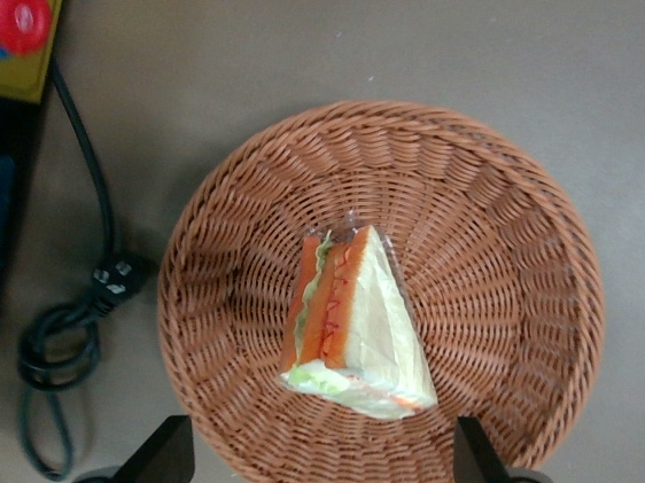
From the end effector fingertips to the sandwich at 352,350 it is 2.3 inches.
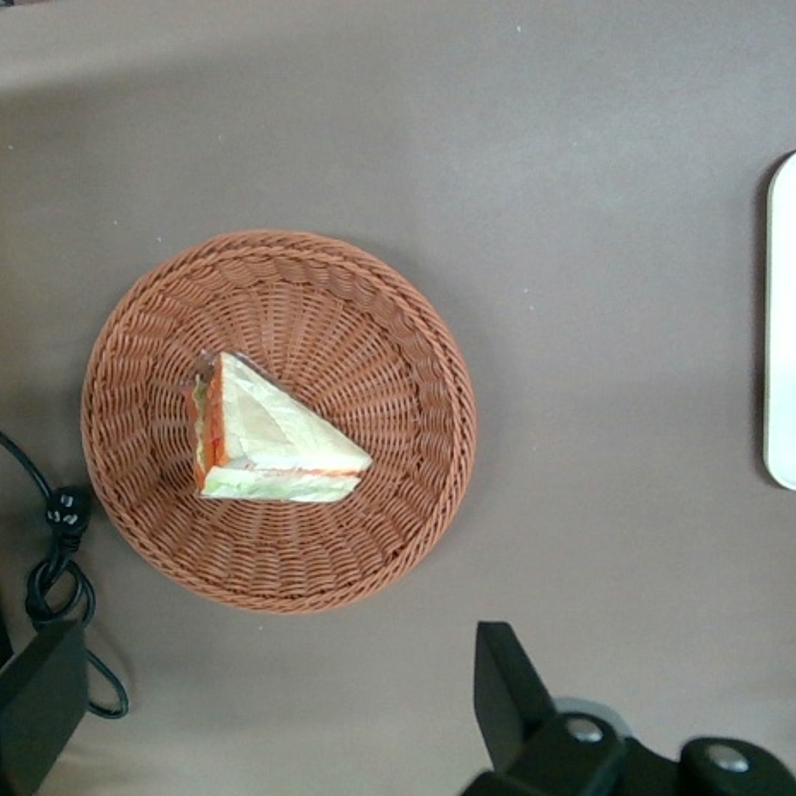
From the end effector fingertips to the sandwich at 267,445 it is 10.9 inches.
